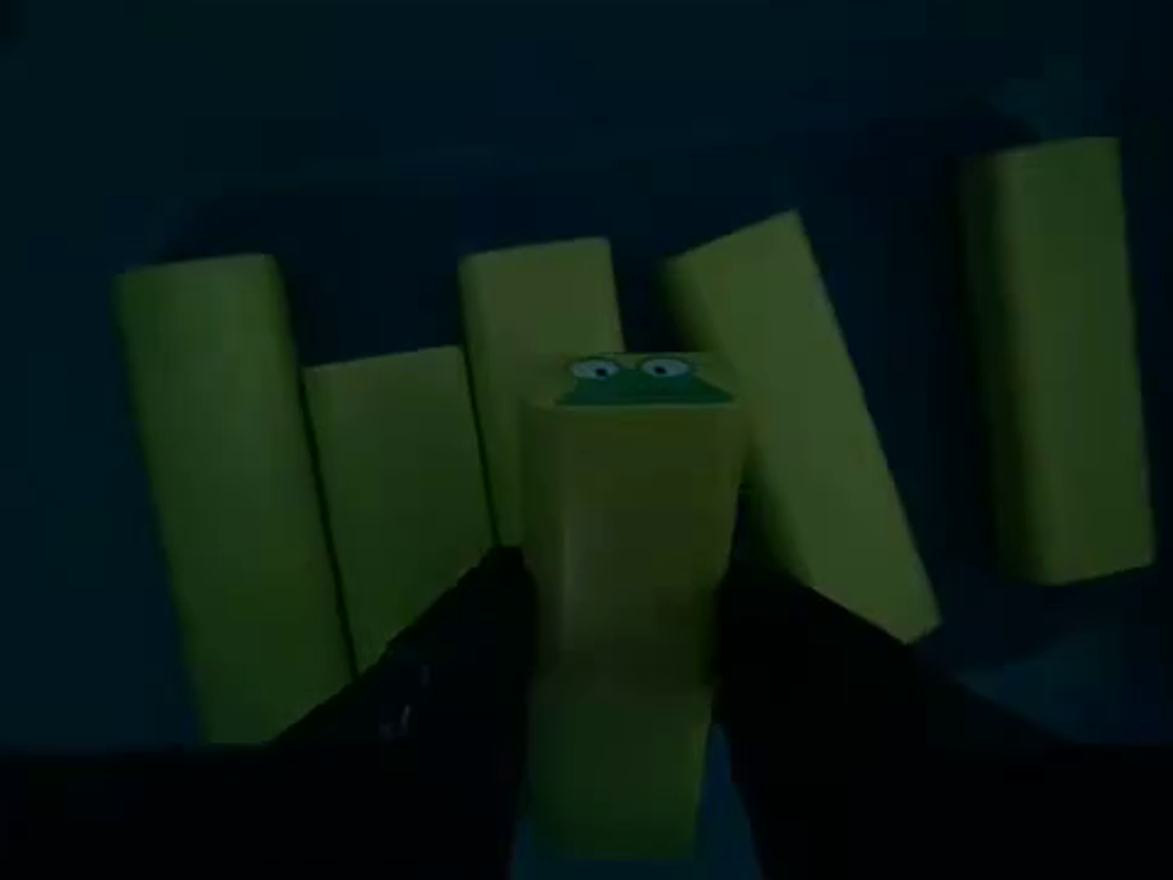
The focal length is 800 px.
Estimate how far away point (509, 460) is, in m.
0.119
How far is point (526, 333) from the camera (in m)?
0.117
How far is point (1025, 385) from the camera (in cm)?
13.5
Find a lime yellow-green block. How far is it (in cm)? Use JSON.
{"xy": [1042, 191], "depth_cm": 13.3}
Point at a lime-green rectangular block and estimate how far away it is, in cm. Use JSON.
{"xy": [201, 309], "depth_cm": 11.5}
